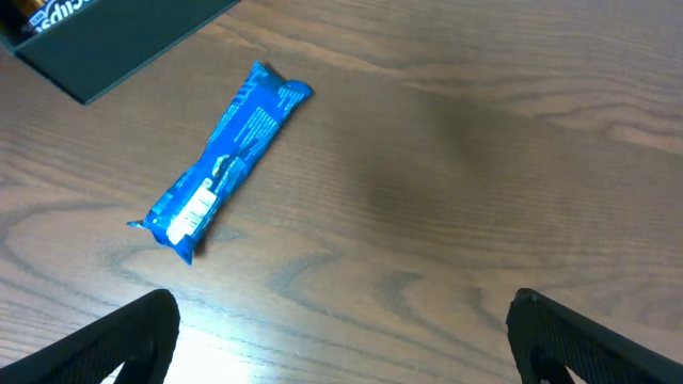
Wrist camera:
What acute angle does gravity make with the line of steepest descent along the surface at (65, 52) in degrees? 1 degree.
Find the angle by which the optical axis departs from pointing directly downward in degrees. 14 degrees.
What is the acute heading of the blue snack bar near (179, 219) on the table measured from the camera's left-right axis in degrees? 57 degrees.
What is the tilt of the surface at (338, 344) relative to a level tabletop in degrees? 0 degrees.
